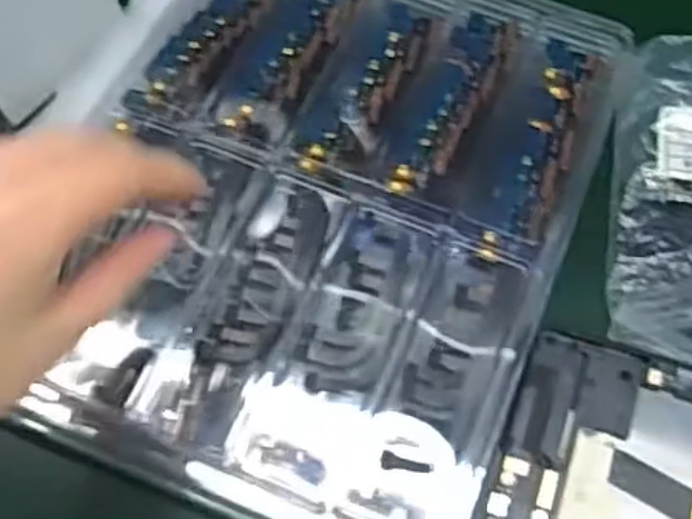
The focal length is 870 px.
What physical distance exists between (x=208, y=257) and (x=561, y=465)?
16.7 centimetres

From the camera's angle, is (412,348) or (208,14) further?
(208,14)

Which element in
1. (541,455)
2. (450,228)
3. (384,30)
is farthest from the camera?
(384,30)

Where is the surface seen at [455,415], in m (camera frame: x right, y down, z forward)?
(0.044, 0.061, 0.350)

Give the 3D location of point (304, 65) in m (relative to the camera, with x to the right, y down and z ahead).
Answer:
(-0.020, -0.093, 0.417)

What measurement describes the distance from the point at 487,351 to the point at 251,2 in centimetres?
21.2

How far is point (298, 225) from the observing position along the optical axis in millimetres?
383

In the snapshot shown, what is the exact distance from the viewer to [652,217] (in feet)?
1.28

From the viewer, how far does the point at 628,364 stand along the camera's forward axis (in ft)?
1.14

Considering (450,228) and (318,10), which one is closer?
(450,228)

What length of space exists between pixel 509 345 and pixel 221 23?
8.27 inches

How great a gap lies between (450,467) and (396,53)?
0.642 ft

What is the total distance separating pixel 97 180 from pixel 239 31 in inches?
7.54

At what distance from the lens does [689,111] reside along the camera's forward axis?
0.40m

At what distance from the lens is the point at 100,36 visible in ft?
1.51

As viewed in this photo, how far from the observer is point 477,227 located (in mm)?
378

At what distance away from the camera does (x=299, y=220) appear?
38.4 centimetres

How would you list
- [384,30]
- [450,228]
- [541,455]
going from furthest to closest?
[384,30]
[450,228]
[541,455]

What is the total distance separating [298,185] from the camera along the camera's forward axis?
38.9cm

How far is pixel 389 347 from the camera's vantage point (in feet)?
1.19

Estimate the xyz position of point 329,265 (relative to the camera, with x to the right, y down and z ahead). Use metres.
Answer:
(-0.006, 0.002, 0.376)

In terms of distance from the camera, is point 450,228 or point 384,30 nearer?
point 450,228
